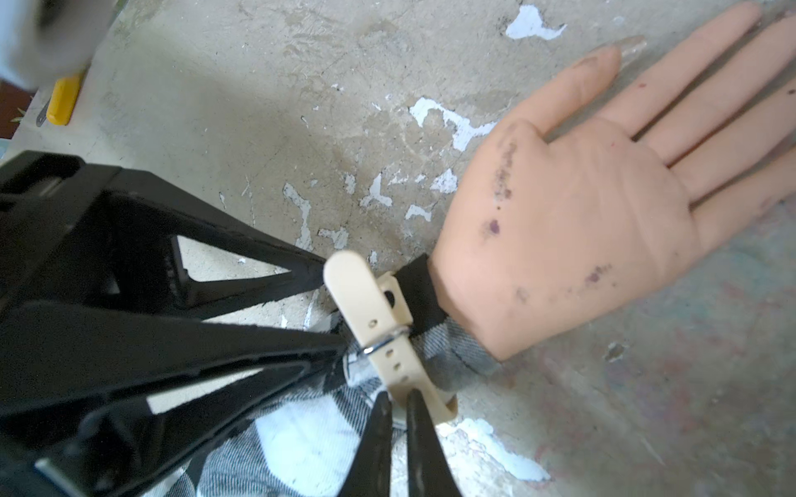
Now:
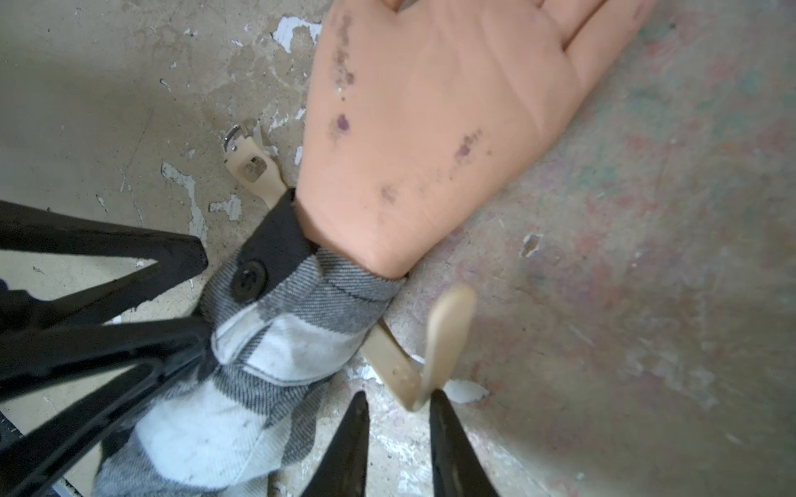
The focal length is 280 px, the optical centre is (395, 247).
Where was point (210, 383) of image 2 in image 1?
[333, 399]
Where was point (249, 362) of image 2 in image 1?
[371, 396]
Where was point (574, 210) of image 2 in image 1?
[663, 334]
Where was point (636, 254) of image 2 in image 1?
[718, 392]
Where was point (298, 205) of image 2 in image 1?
[435, 275]
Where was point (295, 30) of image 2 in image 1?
[430, 110]
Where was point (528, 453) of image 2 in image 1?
out of view
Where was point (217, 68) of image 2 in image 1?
[354, 121]
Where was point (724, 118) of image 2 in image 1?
out of view
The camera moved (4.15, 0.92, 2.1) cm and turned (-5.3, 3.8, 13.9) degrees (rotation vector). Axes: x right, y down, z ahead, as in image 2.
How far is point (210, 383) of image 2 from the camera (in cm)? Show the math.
In image 1: (333, 399)
Lens distortion: small, but non-square pixels can throw off triangulation
Depth by eye ≈ 8.6 cm
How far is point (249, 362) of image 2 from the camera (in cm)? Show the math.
In image 1: (371, 396)
Lens distortion: small, but non-square pixels can throw off triangulation
Depth by eye ≈ 8.6 cm
